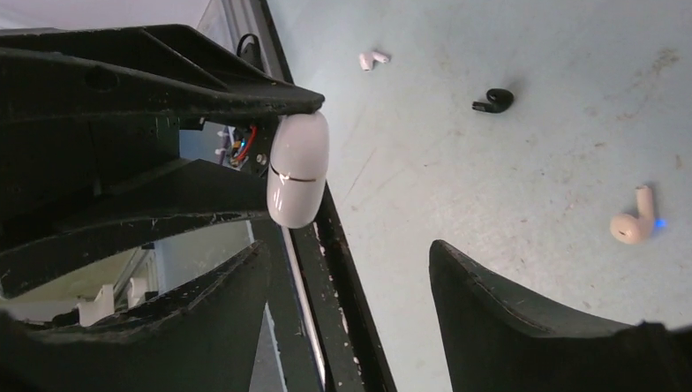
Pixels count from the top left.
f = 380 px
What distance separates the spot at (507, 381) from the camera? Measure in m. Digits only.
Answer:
0.074
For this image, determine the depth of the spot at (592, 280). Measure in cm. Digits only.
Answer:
21.5
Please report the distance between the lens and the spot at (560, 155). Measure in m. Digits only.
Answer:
0.234
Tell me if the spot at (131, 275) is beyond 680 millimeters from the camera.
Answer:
Yes.
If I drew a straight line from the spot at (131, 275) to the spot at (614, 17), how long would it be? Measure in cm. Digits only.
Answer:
97.8
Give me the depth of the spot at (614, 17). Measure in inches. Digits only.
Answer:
8.6
